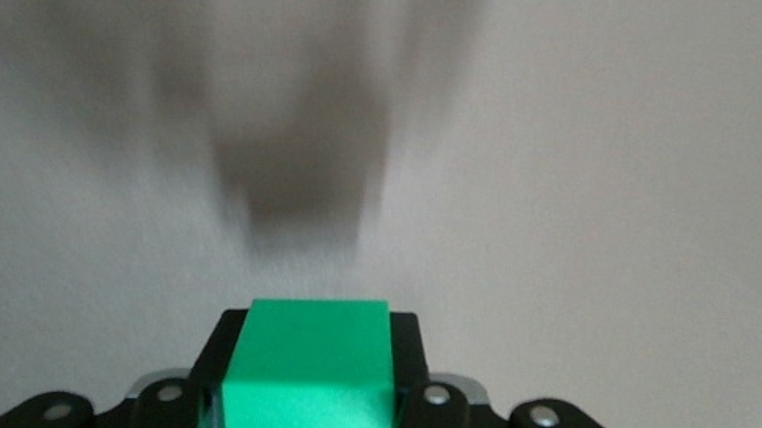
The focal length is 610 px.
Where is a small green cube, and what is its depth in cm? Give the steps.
Location: (310, 405)
Edges: (220, 406), (393, 406)
Apparent size = 393 - 220 = 173 px
Real size ≈ 3.4 cm
Depth = focal length · real size / apparent size = 610 · 3.4 / 173 = 12.0 cm
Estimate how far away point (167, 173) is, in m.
0.179
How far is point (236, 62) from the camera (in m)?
0.168
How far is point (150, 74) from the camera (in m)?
0.167
